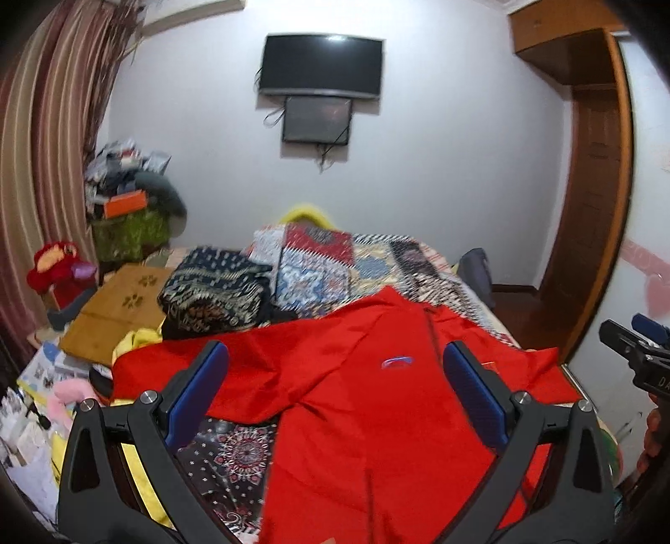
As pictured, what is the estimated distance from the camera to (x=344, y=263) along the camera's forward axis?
83.4cm

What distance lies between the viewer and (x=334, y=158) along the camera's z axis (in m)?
1.463

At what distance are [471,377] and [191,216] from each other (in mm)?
1871

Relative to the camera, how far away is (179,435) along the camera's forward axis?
0.061 m

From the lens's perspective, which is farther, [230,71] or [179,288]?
[230,71]

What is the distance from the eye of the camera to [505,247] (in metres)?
1.736

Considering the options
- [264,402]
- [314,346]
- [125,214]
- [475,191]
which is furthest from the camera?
[475,191]

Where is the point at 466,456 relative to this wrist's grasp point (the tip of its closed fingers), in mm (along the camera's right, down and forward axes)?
(170, 208, 105)

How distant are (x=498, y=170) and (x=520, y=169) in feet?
0.782

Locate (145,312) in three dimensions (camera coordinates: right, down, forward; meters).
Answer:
(-0.552, 0.127, 0.595)

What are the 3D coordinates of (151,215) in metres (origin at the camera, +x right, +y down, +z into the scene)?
(-1.163, -0.341, 1.300)

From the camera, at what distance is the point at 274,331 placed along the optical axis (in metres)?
0.441

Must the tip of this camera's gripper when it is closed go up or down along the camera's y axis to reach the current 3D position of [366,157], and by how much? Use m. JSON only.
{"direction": "up", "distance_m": 0.719}

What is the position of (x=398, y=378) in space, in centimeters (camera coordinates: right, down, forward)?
(10.9, 18.6, 40.4)

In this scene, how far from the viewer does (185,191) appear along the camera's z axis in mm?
1495

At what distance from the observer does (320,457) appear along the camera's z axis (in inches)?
10.11

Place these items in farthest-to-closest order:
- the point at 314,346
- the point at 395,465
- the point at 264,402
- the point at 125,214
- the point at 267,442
1. the point at 125,214
2. the point at 314,346
3. the point at 264,402
4. the point at 267,442
5. the point at 395,465

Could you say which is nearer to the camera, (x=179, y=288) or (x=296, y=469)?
(x=296, y=469)

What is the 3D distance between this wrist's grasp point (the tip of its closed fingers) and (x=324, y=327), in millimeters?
405

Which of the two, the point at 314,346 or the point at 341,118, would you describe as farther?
the point at 341,118

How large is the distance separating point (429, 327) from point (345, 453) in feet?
1.170

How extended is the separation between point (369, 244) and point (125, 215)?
1343 mm

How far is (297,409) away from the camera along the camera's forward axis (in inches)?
13.41

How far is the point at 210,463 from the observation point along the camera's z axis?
0.257 metres

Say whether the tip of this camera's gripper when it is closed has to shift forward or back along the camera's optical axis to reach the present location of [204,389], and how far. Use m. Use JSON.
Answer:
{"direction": "back", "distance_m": 0.043}

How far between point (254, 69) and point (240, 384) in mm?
1679

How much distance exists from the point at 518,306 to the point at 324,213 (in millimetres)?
1704
